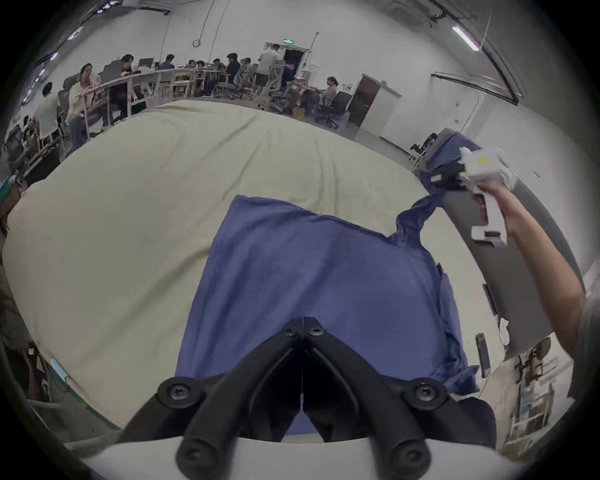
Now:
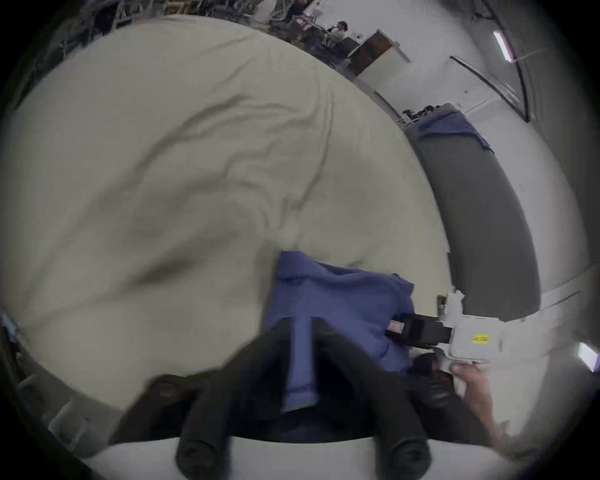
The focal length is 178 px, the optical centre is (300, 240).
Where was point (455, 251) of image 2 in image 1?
[490, 281]
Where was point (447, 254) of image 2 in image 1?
[484, 286]
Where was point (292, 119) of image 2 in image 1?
[300, 212]
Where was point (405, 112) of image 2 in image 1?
[412, 148]
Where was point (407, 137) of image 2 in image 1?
[418, 177]
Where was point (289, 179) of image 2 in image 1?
[302, 275]
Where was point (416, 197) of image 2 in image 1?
[438, 242]
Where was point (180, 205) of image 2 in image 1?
[215, 311]
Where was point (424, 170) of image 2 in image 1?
[443, 206]
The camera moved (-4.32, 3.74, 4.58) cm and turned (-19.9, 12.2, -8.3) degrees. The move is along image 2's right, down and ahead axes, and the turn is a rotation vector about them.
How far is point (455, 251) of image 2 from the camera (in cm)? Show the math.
In image 1: (490, 281)
Lens distortion: too large to triangulate
Estimated depth ~ 71.3 cm
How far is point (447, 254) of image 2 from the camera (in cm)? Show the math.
In image 1: (484, 286)
Lens distortion: too large to triangulate
Estimated depth ~ 68.9 cm
